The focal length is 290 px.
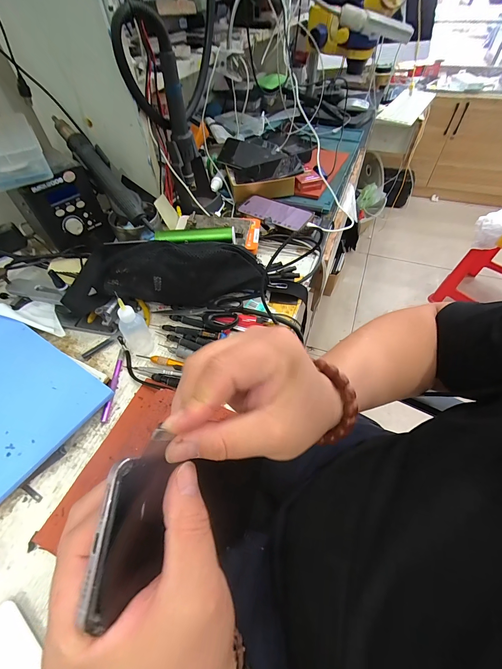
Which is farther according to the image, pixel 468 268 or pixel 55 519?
pixel 468 268

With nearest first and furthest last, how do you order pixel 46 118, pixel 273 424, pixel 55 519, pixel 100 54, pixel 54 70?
pixel 273 424 < pixel 55 519 < pixel 100 54 < pixel 54 70 < pixel 46 118

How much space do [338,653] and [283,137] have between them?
3.762 feet

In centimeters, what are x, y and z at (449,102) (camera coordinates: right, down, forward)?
(120.2, -139.9, 174.2)

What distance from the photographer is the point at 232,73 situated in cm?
72.4

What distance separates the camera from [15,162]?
0.426m

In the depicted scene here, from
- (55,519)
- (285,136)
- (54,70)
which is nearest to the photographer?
(55,519)

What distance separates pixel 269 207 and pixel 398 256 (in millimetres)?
1540

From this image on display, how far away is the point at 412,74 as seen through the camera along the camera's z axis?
1699 mm

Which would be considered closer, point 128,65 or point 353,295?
point 128,65

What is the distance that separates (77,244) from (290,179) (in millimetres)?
490

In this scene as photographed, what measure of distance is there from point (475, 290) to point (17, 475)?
2110 millimetres

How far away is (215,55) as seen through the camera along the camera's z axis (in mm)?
696

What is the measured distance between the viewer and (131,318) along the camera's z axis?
0.394 m

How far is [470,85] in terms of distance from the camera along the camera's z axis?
1.754 m

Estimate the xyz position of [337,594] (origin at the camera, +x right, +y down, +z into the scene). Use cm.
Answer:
(7.8, 23.4, 26.0)

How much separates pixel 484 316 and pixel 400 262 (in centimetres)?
176.4

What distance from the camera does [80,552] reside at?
0.454 ft

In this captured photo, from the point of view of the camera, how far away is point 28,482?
335 mm

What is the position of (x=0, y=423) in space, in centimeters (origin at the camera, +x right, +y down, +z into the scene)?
(-30.9, 11.0, 35.5)

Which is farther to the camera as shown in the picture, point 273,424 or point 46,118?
point 46,118

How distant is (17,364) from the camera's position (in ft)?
1.347

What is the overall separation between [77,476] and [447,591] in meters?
0.364
